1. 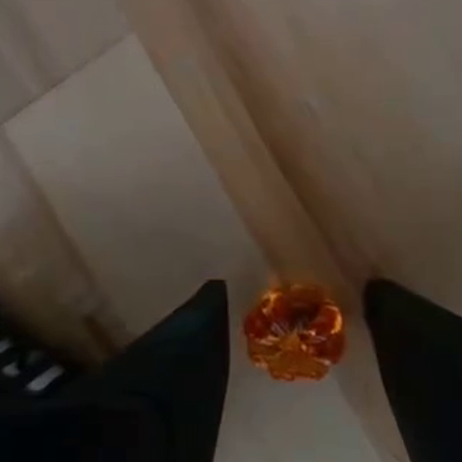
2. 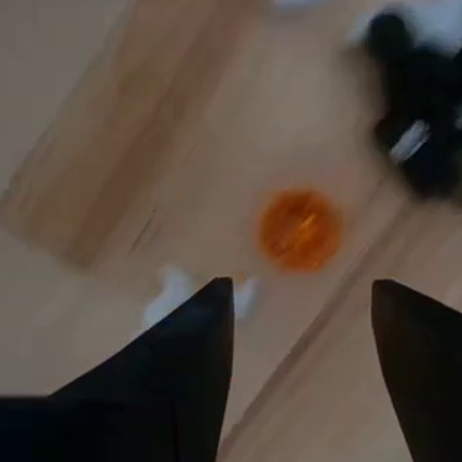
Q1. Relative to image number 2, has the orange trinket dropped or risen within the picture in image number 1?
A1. dropped

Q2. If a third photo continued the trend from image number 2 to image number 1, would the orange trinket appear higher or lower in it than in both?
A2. lower

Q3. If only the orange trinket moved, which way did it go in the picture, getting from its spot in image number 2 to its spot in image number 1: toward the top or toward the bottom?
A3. toward the bottom

